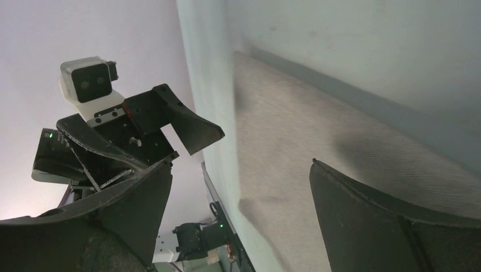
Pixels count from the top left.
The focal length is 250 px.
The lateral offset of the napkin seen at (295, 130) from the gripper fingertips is 4.7 cm right.
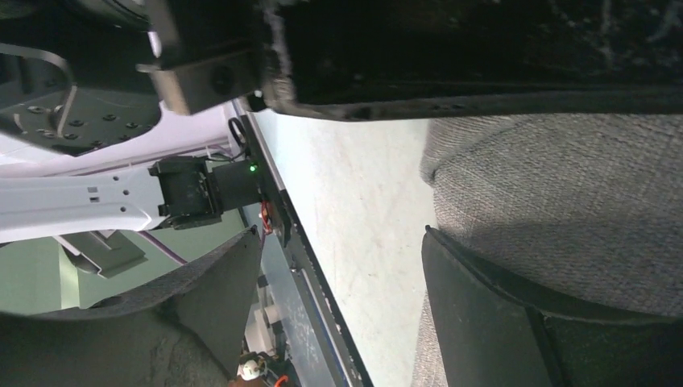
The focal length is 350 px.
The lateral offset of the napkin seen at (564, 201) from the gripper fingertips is 5.9 cm right.
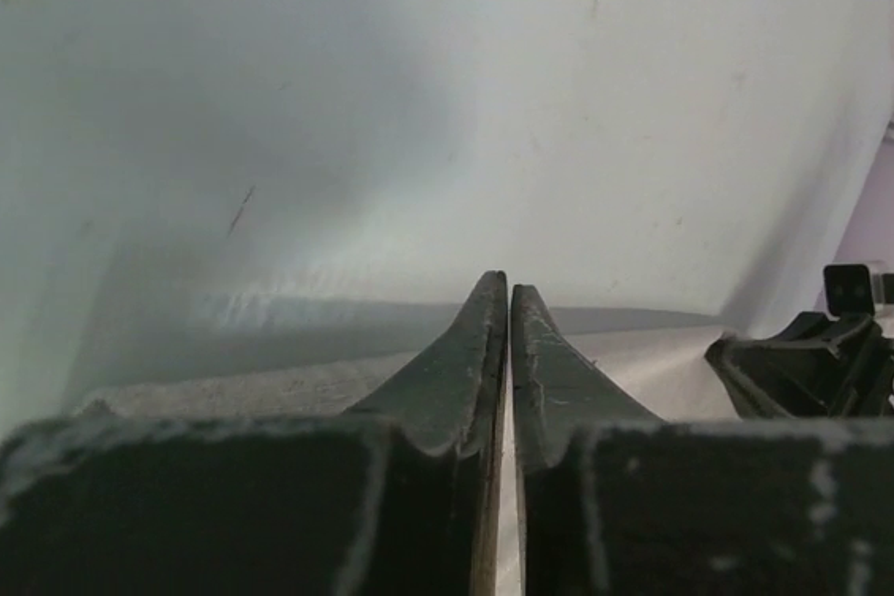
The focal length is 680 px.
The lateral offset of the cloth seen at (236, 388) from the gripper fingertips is 5.1 cm left.
